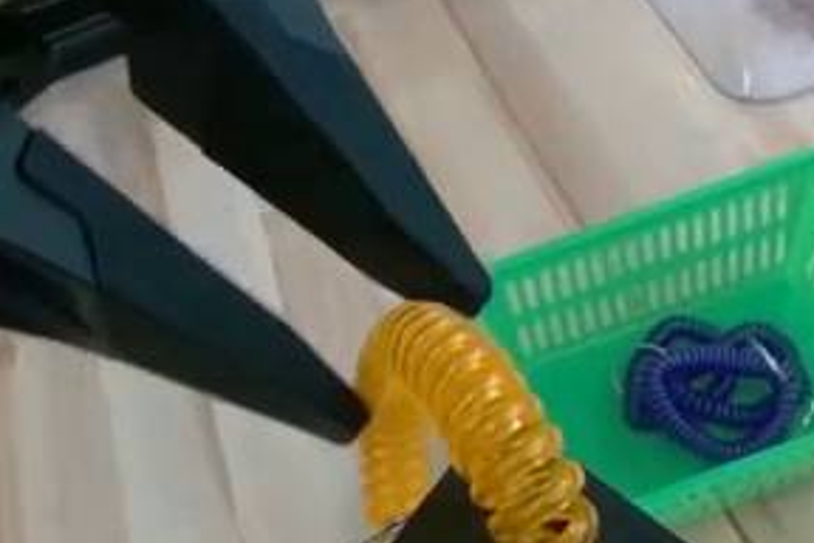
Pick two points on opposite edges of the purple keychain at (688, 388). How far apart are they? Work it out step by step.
True size ~ 6.7 cm
Edge pixels: (622, 386), (809, 394)
Apparent size = sqrt((809 - 622)**2 + (394 - 386)**2) = 187 px
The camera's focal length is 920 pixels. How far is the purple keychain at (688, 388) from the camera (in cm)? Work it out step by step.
Depth = focal length * true size / apparent size = 920 * 6.7 / 187 = 33.0 cm
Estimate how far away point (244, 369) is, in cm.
13.0
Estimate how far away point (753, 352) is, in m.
0.337
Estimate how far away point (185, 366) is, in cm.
13.3
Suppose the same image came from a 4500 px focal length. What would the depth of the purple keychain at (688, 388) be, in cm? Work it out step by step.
Depth = focal length * true size / apparent size = 4500 * 6.7 / 187 = 161.2 cm
